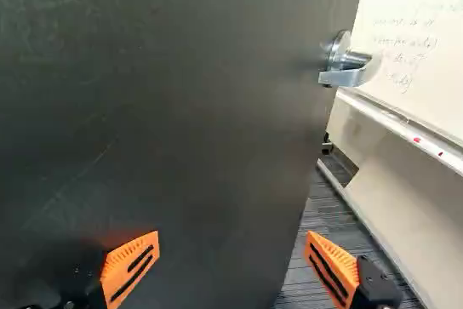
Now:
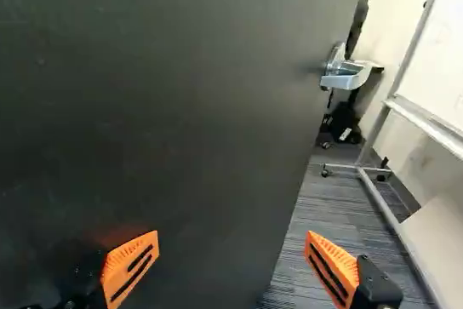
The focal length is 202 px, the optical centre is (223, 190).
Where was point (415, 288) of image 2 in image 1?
[365, 241]
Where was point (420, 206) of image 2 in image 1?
[358, 168]
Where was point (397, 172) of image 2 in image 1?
[337, 143]
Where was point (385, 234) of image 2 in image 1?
[333, 200]
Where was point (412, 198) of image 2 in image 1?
[351, 163]
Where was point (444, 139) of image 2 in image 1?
[361, 107]
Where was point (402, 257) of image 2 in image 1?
[350, 216]
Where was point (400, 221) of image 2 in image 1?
[344, 186]
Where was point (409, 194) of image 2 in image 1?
[349, 160]
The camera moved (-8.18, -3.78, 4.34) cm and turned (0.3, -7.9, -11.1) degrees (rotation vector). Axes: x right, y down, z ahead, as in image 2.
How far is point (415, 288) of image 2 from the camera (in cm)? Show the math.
In image 1: (365, 241)
Lens distortion: too large to triangulate
Depth ≈ 103.9 cm
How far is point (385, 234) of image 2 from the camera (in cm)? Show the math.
In image 1: (333, 200)
Lens distortion: small
Corrected for the turn = (333, 200) rotated by (-0.3, 7.9, 11.1) degrees = (368, 228)
Shift in x = 368 - 385 = -17 px
Pixels from centre = 368 - 223 = 145 px
Depth = (focal length * move right - pixels from centre * move ahead) / shift = (202 * (-8.18) - 145 * 4.34) / (-17) = (-1652.36 - 629.3) / (-17) = -2281.66 / (-17) = 134.2 cm
